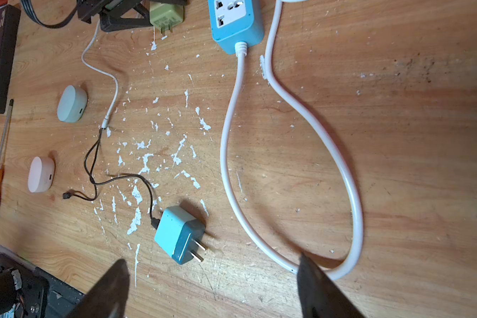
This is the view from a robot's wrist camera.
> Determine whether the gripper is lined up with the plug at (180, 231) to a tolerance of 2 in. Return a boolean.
false
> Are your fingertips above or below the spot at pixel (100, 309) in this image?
above
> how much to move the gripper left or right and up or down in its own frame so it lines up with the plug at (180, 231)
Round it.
0.04 m to the left, 0.11 m down
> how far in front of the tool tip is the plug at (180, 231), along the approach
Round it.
0.12 m
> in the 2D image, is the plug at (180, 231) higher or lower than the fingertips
higher
